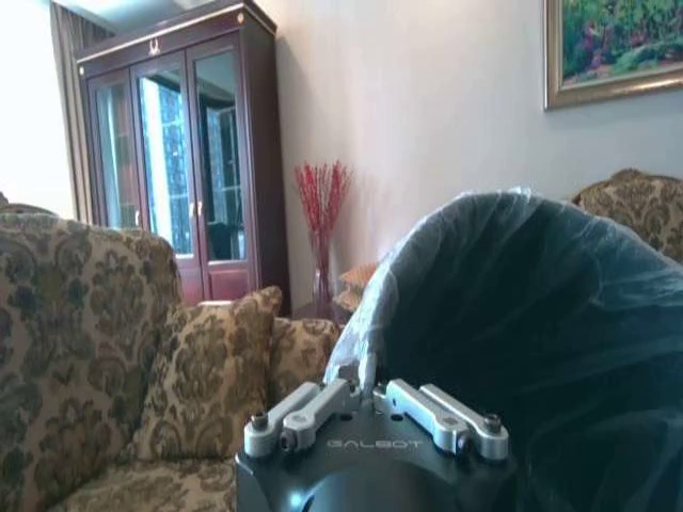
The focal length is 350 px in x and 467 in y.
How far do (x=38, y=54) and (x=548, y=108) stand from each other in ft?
11.802

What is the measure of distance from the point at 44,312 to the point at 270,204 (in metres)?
1.632

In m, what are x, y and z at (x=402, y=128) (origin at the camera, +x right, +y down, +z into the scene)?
(0.397, -0.664, 2.371)

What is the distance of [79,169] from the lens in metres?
2.755

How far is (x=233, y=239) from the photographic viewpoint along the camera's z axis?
2397 millimetres

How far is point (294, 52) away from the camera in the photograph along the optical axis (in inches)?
102.20

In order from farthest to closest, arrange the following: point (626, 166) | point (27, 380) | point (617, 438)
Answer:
point (626, 166), point (27, 380), point (617, 438)

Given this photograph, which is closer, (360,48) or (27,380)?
(27,380)

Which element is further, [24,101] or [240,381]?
[24,101]

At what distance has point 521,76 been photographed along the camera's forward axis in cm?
212.5

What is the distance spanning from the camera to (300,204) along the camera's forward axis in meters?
2.649

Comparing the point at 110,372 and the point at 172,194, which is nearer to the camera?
the point at 110,372

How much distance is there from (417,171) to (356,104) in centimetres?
56.8

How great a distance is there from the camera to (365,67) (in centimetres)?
242.9

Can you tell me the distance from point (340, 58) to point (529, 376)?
2.521m

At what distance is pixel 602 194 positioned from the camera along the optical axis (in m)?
1.821

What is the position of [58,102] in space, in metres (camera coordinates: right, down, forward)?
(-2.245, -0.910, 2.713)

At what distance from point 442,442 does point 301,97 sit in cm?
267.6

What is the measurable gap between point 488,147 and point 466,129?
161 mm

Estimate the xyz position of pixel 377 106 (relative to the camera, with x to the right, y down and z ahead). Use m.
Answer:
(0.226, -0.794, 2.419)

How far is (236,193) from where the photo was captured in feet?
7.791

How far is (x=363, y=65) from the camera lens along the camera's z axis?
2.430 metres

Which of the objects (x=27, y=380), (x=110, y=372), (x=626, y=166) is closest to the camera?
(x=27, y=380)
